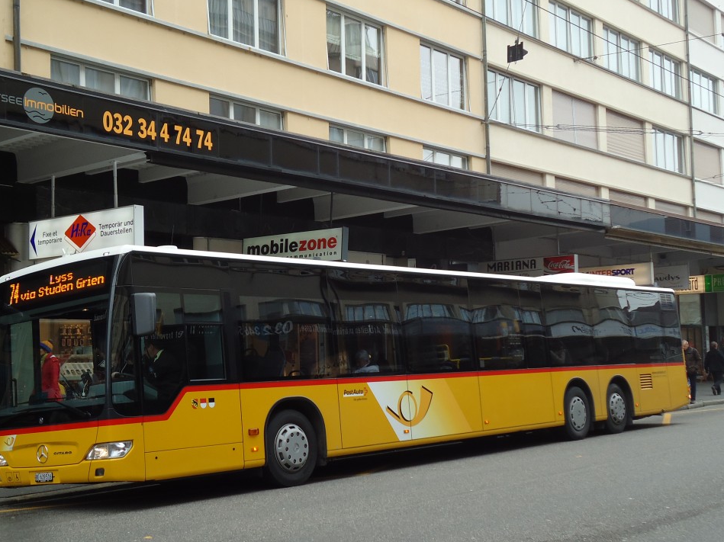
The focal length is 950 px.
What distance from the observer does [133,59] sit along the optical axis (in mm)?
17862

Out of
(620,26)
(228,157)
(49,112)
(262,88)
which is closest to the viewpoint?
(49,112)

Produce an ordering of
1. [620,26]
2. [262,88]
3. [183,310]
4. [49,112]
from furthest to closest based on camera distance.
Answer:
[620,26] → [262,88] → [49,112] → [183,310]

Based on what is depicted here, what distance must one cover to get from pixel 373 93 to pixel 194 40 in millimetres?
5543

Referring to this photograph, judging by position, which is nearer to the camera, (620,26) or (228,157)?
(228,157)

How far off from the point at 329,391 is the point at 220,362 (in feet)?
5.90

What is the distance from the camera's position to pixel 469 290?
583 inches

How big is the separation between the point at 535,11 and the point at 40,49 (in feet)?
61.0

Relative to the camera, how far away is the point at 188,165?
15.3 metres

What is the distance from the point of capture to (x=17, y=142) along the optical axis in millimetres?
14858

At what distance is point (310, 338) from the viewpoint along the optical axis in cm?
1212

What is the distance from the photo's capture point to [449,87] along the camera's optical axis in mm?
26331

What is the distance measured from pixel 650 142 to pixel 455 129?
13156 mm

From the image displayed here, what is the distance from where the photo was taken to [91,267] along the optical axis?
10282mm

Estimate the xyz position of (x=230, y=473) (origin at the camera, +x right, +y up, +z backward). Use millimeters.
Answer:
(-1869, -2879, -13439)

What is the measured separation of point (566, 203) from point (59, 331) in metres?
16.2

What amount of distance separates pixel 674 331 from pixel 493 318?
6603 millimetres

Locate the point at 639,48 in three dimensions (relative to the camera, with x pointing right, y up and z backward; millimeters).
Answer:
(10544, 8456, -36224)

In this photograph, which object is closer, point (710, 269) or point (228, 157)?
point (228, 157)

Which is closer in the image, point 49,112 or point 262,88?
point 49,112

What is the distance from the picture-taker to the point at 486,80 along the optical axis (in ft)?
90.4

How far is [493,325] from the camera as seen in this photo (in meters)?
15.1

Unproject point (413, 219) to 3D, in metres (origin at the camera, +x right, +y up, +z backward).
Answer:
(1.31, 1.32, -24.27)
